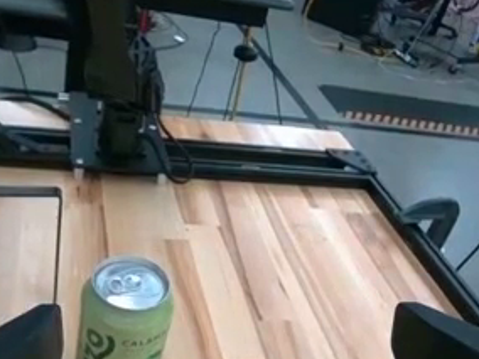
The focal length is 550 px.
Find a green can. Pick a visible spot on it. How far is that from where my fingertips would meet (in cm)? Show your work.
Where the fingertips would meet: pixel (236, 323), depth ≈ 10.9 cm
Green can: pixel (125, 321), depth ≈ 36.0 cm
Ahead = object depth - fingertip depth = 36.0 - 10.9 = 25.1 cm
Right of the fingertips ≈ -4.9 cm
Down from the fingertips ≈ 4.1 cm
Total distance = sqrt(ahead^2 + right^2 + down^2) = sqrt(25.1^2 + (-4.9)^2 + 4.1^2) = 25.9 cm
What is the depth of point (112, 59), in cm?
58.6
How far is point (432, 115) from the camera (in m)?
3.547
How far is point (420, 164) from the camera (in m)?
2.935
